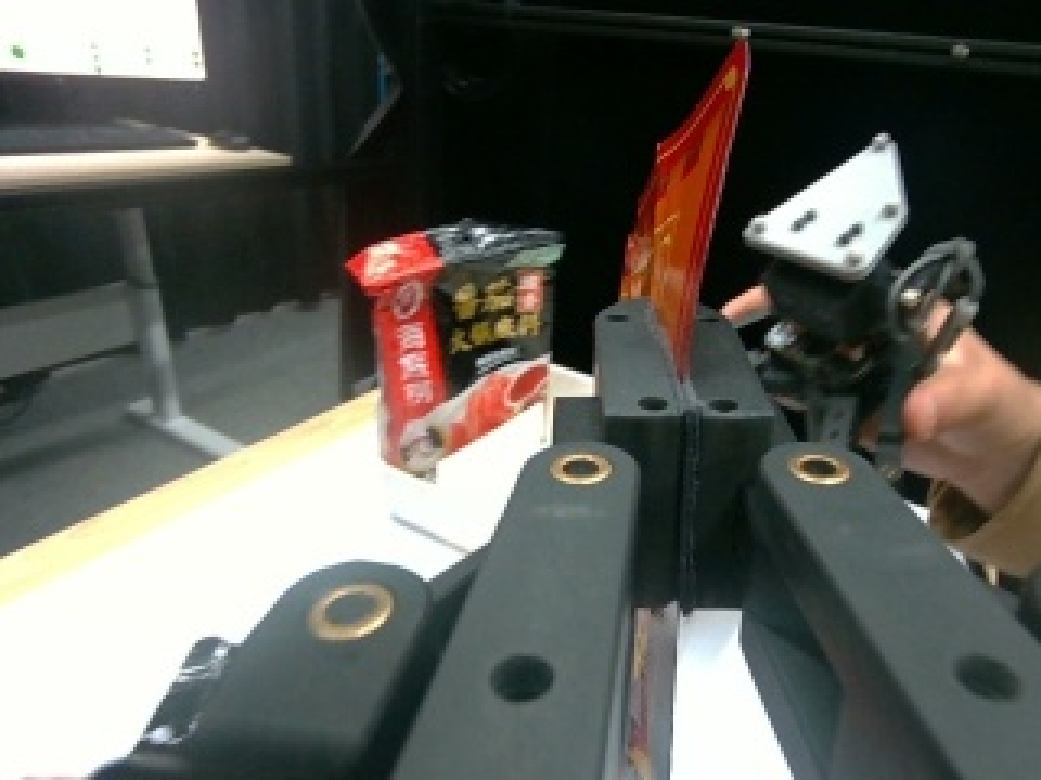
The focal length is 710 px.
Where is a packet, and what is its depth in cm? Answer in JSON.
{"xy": [457, 281], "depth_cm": 47.0}
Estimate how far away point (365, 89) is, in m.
2.56
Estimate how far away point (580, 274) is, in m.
1.43
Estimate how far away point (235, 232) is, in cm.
237.6
